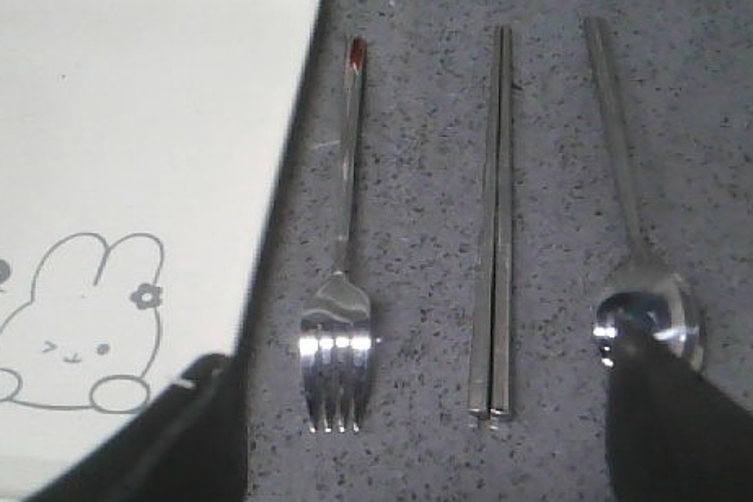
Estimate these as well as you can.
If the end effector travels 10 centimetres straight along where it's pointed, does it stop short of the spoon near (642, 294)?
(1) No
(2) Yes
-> 2
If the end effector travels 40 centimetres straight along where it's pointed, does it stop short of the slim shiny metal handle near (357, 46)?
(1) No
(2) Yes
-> 1
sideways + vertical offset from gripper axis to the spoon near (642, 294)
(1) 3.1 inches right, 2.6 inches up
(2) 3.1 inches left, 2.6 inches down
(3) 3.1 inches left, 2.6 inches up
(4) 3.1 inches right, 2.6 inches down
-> 4
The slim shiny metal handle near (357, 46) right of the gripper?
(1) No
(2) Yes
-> 1
